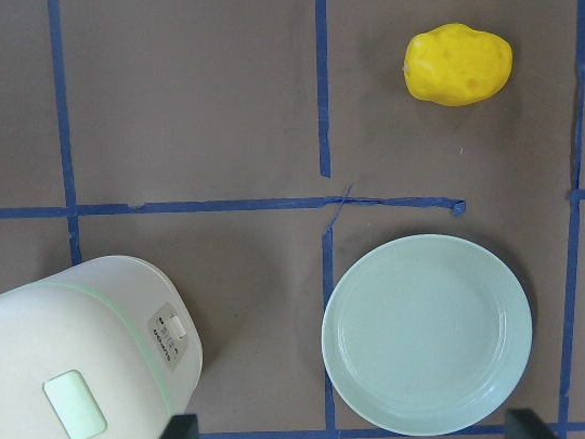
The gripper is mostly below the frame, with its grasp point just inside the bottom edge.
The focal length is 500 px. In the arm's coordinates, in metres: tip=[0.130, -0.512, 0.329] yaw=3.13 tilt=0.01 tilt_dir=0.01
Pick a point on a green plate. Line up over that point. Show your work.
Green plate: at (428, 322)
Where the gripper would land: (328, 268)
Gap right in the image: about 0.097 m
Gap up in the image: about -0.055 m
Image right, in the arm's axes = (cos(yaw), sin(yaw)) = (cos(3.13), sin(3.13)) = (-1.000, 0.012)
Image up, in the arm's axes = (-sin(yaw), cos(yaw)) = (-0.012, -1.000)
Move = gap right * image right + gap up * image up = 0.097 * (-1.000, 0.012) + (-0.055) * (-0.012, -1.000) = (-0.096, 0.056) m
Target = tip + move = (0.130, -0.512) + (-0.096, 0.056) = (0.034, -0.456) m
Distance to move = sqrt((-0.096)^2 + 0.056^2) = 0.111 m
Lined up before moving (within 0.02 m)? 0.111 >= 0.02, so no
